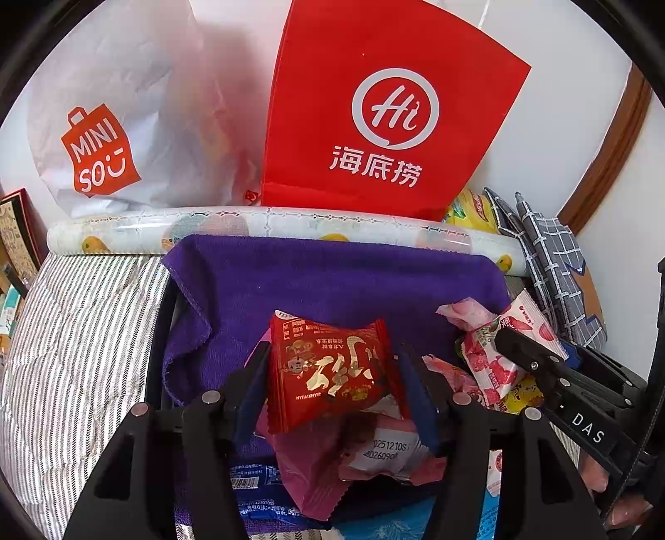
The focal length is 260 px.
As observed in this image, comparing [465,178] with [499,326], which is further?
[465,178]

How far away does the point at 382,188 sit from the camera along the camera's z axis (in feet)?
0.853

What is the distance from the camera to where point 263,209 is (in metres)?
0.212

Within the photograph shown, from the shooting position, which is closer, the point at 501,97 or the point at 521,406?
the point at 521,406

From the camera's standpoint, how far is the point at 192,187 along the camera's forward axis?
0.201 metres

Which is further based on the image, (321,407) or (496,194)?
(496,194)

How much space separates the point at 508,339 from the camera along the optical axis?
5.51 inches

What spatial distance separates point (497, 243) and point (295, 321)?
0.310 meters

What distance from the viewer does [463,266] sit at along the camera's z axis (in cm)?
27.1

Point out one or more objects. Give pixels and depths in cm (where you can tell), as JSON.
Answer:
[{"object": "red paper bag", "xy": [374, 116], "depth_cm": 19.7}, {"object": "patterned roll", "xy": [270, 222], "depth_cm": 21.1}, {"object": "purple towel", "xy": [332, 283], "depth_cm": 23.5}, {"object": "white plastic bag", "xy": [108, 145]}]

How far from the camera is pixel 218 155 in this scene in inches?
8.29

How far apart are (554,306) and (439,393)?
1.092 ft

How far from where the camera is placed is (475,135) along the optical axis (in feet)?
0.677

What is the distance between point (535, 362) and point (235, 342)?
20.4cm

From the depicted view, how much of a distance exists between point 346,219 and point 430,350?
0.468 ft

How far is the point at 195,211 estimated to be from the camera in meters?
0.194

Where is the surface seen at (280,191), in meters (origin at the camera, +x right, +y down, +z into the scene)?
(-0.060, -0.096, 0.253)

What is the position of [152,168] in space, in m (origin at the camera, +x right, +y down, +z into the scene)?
(-0.162, -0.099, 0.163)
